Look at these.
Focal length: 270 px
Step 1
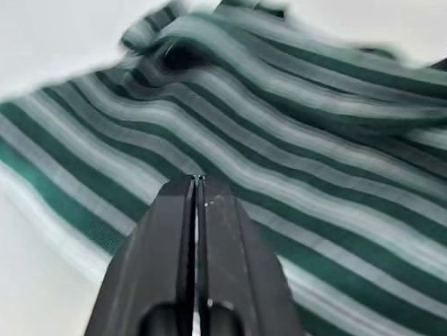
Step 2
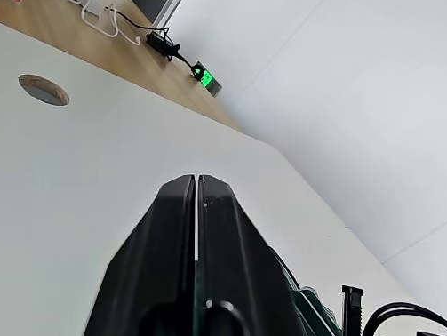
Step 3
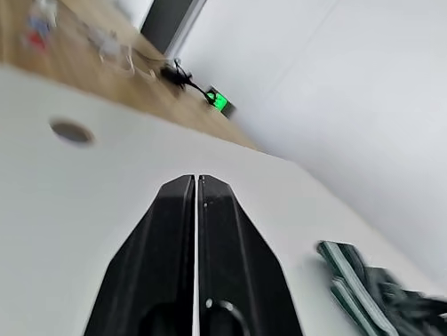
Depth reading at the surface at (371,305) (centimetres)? 31.8 centimetres
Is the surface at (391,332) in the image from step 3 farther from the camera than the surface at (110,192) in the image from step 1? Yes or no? yes
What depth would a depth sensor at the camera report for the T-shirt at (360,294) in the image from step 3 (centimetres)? 32.7 centimetres
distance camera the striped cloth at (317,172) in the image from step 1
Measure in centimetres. 16.3 centimetres
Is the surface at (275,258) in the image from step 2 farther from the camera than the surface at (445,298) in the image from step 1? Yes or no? no
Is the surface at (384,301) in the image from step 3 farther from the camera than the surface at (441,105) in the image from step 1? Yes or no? yes
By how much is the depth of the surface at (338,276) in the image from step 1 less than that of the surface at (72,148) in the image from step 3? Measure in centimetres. 15.2 centimetres
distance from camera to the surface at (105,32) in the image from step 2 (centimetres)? 53.9 centimetres
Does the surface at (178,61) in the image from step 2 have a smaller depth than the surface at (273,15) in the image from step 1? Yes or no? no
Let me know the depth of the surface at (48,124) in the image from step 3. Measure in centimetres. 28.8 centimetres
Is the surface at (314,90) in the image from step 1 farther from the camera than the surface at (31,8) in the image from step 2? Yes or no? no
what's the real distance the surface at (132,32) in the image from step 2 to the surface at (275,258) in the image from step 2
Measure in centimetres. 78.4 centimetres
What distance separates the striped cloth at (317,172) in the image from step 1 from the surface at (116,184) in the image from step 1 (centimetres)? 11.3 centimetres
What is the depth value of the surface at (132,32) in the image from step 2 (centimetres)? 70.0 centimetres
